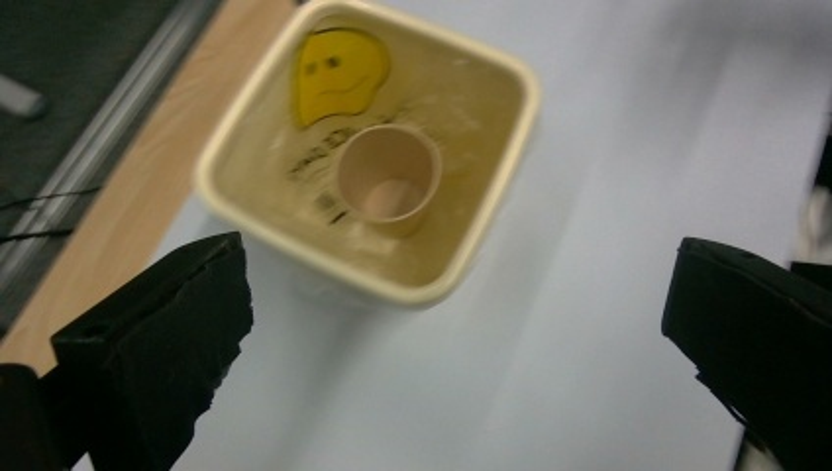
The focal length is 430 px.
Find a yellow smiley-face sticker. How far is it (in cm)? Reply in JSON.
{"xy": [342, 65], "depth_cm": 29.0}
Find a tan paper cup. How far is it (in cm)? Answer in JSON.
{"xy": [389, 167], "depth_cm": 35.5}
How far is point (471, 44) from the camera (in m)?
0.25
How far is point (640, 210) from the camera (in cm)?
36.8
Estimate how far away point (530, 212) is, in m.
0.37
